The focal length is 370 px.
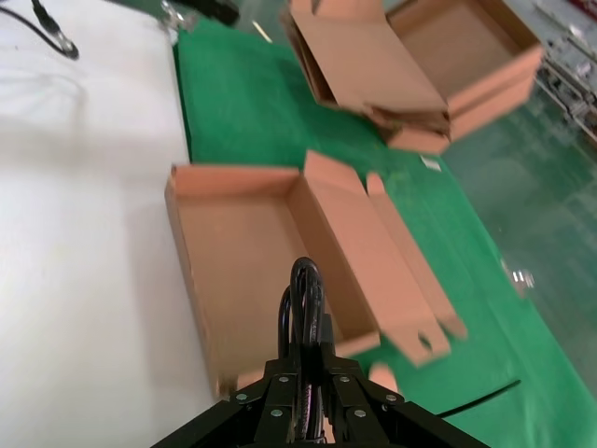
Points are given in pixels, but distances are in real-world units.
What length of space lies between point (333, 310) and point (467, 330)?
0.238m

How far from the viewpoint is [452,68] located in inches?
28.12

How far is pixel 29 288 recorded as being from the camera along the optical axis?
1.083 ft

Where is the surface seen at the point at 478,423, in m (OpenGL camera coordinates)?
(0.224, -0.249, -0.456)

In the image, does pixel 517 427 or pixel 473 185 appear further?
pixel 473 185

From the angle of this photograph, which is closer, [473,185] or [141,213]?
[141,213]

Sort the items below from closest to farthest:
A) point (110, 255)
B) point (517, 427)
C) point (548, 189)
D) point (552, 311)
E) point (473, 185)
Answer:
point (110, 255) → point (517, 427) → point (552, 311) → point (473, 185) → point (548, 189)

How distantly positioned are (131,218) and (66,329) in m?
0.140

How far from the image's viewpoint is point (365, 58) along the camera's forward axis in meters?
0.652

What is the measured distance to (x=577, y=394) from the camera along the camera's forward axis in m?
0.573

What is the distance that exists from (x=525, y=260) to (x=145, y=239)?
99.39 inches

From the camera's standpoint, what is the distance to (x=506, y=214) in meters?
2.596

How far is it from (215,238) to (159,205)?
0.082 m

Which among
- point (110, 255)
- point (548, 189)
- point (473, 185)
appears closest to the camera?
point (110, 255)

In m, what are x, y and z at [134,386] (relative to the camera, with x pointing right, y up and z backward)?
(-0.146, -0.142, -0.320)

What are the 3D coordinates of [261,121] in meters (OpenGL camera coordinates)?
(-0.066, 0.178, -0.626)

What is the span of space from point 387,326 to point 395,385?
3.00 inches

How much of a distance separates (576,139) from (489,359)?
17.930 feet

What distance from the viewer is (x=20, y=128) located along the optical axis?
16.75 inches

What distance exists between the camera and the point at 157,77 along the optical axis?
0.599 metres

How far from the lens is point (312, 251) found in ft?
1.613

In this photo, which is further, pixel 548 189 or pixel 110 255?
pixel 548 189

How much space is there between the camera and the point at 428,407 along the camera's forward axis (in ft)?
1.436
